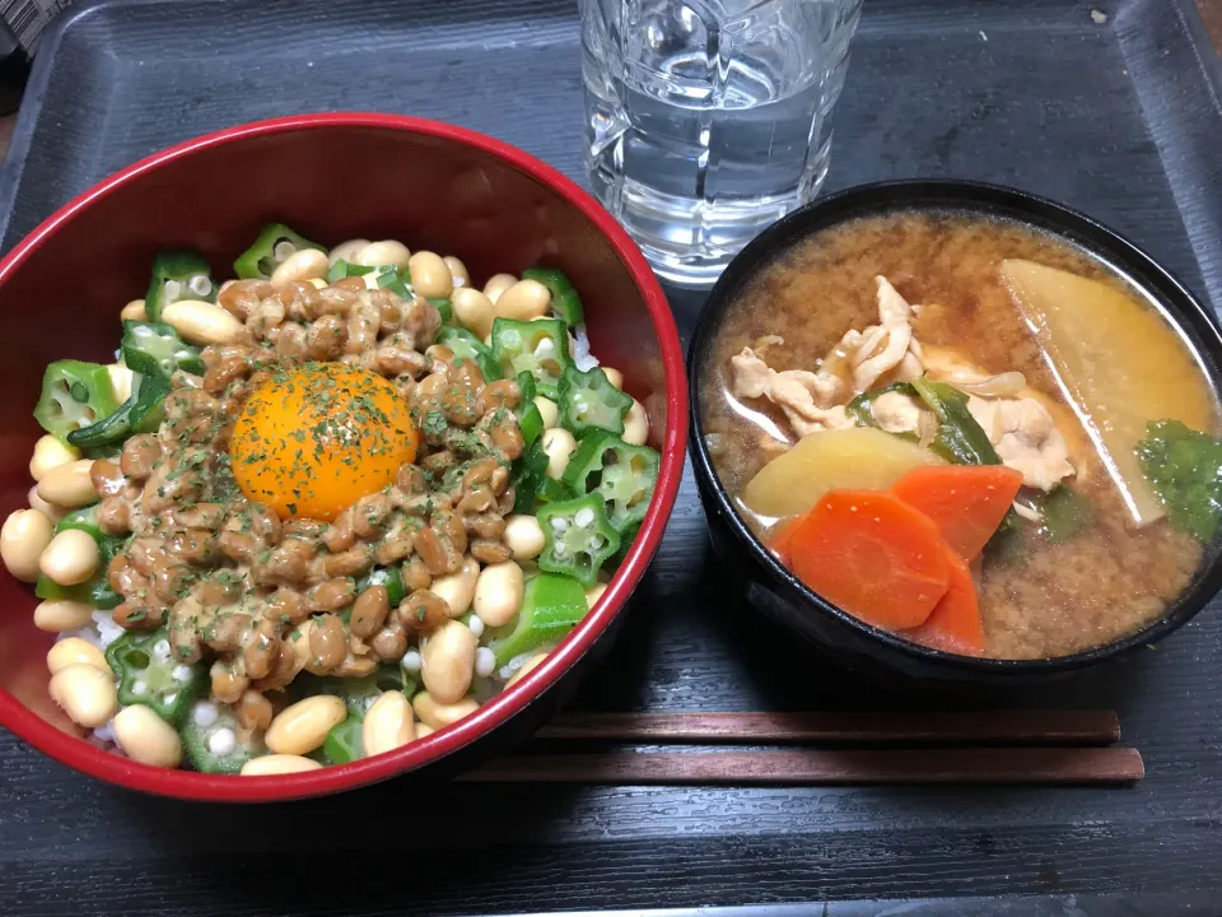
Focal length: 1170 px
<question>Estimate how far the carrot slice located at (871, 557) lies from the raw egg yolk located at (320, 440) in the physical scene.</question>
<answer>about 12.0 centimetres</answer>
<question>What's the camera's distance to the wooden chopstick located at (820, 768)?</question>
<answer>about 27.1 centimetres</answer>
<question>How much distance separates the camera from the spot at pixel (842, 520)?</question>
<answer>about 24.6 centimetres</answer>
